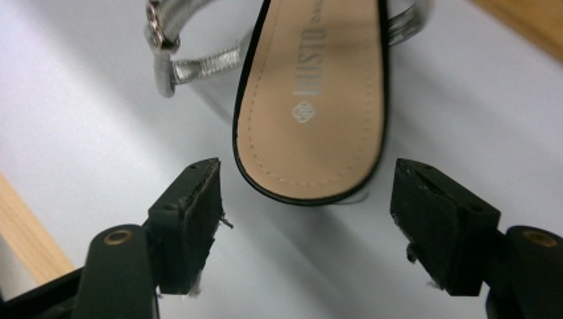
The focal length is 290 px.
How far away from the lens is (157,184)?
15.0 centimetres

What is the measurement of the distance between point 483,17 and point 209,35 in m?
0.149

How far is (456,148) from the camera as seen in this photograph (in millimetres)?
141

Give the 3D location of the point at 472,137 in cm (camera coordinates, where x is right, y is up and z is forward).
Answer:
(9.4, 1.1, 14.2)

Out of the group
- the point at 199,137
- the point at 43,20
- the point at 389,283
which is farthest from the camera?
the point at 43,20

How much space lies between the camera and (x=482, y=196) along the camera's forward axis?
5.37 inches

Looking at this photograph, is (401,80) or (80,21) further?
(80,21)

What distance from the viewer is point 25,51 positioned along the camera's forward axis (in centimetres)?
17.1

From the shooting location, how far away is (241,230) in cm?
14.2

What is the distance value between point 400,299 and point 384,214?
0.039m

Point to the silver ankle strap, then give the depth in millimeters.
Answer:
(218, 63), 159 millimeters

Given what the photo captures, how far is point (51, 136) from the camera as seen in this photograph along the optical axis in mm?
160

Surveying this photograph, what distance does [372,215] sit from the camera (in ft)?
0.455

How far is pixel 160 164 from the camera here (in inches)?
5.98

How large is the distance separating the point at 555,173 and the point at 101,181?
226 mm

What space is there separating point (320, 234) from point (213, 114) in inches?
3.27

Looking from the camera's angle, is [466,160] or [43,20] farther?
[43,20]

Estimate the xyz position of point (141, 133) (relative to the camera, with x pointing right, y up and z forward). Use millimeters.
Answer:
(-76, 14, 156)
